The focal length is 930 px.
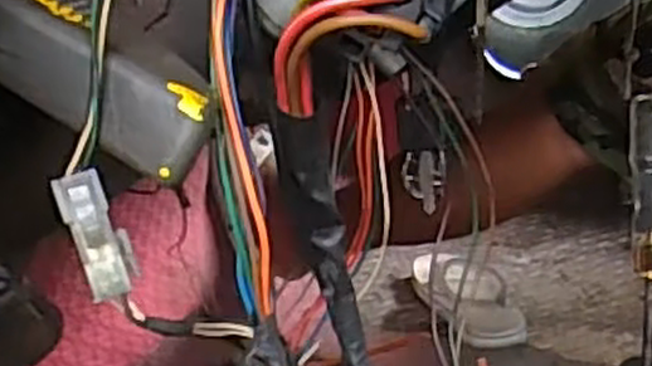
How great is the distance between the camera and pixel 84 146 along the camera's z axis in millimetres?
271

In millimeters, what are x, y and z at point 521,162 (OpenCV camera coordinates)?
(205, -21, 951)

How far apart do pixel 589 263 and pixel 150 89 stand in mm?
1185

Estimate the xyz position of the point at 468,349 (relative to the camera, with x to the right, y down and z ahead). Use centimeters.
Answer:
(17.3, 19.9, 111.4)

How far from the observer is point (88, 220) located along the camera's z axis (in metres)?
0.27

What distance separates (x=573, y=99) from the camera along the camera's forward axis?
2.947 feet

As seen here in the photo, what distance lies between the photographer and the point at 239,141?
0.28 meters

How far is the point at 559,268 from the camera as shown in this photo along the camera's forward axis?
1.35 metres

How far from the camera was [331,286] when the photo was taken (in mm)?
373

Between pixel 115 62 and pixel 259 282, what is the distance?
0.08 metres

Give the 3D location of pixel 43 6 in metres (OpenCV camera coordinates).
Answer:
(-0.078, -0.050, 0.277)

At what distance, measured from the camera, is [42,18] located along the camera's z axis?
27.7 centimetres

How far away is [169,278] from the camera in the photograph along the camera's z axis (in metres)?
1.05

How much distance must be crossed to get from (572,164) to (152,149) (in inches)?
28.06

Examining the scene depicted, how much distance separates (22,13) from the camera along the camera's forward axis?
0.28 metres
